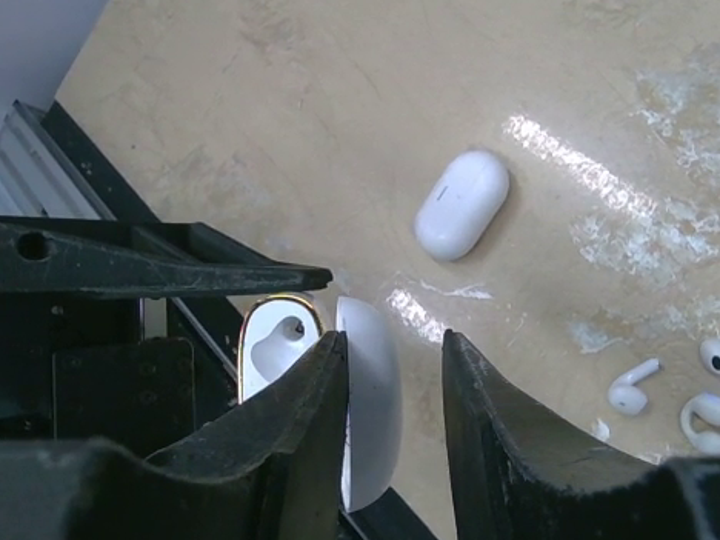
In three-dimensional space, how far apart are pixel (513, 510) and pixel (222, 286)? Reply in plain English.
My estimate is 127 millimeters.
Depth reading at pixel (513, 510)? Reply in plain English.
Depth: 57 millimeters.
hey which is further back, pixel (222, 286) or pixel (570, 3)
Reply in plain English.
The farther one is pixel (570, 3).
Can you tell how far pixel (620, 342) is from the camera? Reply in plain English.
About 298 millimeters from the camera.
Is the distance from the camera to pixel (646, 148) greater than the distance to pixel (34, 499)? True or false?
True.
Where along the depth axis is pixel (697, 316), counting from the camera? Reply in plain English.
281 millimeters from the camera.
